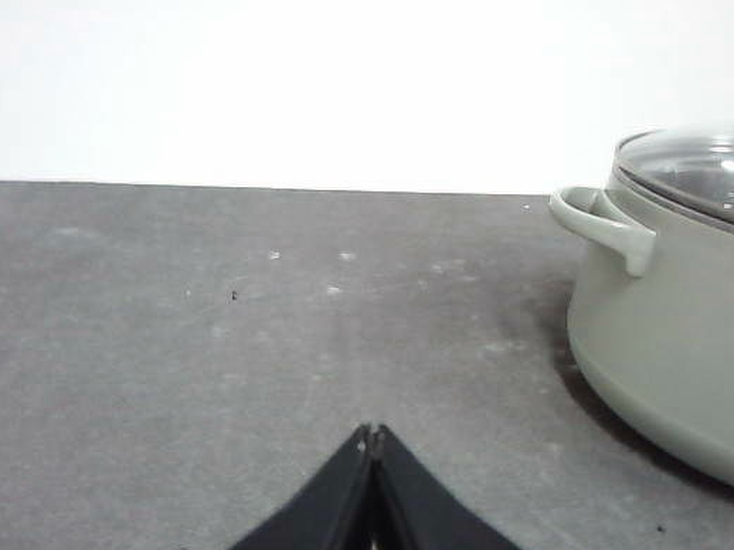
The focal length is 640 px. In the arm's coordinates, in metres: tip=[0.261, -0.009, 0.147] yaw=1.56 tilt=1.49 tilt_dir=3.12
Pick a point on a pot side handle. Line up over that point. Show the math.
Pot side handle: pixel (570, 213)
Going straight down, the gripper lands: below the image
Offset right in the image ~ 0.106 m
Offset up in the image ~ 0.219 m
Image right, in the arm's axes = (cos(yaw), sin(yaw)) = (cos(1.56), sin(1.56)) = (0.011, 1.000)
Image up, in the arm's axes = (-sin(yaw), cos(yaw)) = (-1.000, 0.011)
Move = offset right * image right + offset up * image up = 0.106 * (0.011, 1.000) + 0.219 * (-1.000, 0.011) = (-0.218, 0.108) m
Target = tip + move = (0.261, -0.009) + (-0.218, 0.108) = (0.043, 0.099) m
Distance to move = sqrt((-0.218)**2 + 0.108**2) = 0.243 m
Lined up to begin with (within 0.02 m)? 0.243 >= 0.02, so no
